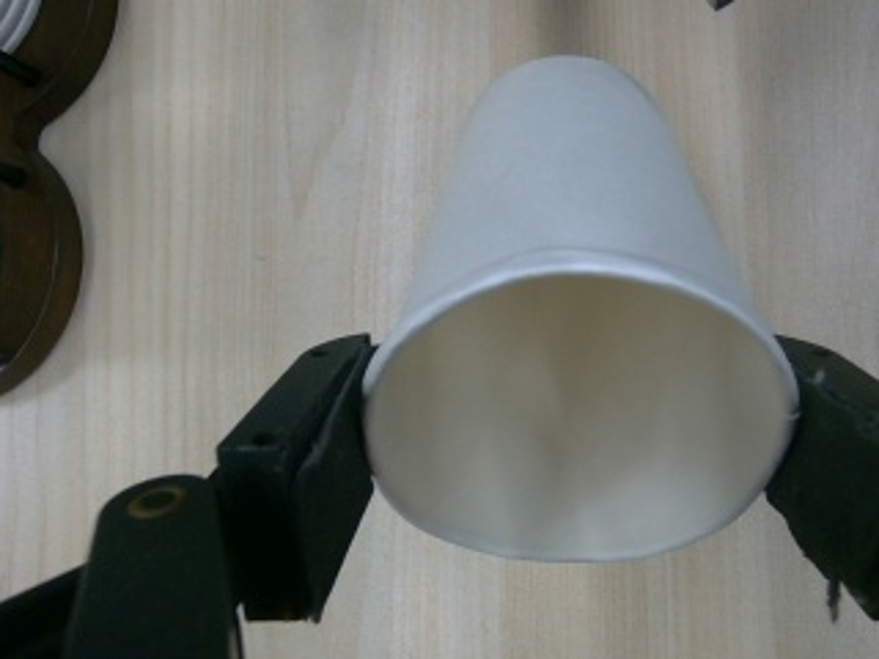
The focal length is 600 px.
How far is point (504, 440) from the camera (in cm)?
9.4
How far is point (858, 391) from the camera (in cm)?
7.4
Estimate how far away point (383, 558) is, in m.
0.19
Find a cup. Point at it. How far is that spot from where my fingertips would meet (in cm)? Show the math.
Where the fingertips would meet: pixel (564, 369), depth ≈ 11.4 cm
Cup: pixel (613, 446), depth ≈ 9.5 cm
Ahead = object depth - fingertip depth = 9.5 - 11.4 = -1.9 cm
Right of the fingertips ≈ 0.6 cm
Down from the fingertips ≈ 1.1 cm
Straight-line distance = √(ahead² + right² + down²) = √((-1.9)² + 0.6² + 1.1²) = 2.3 cm
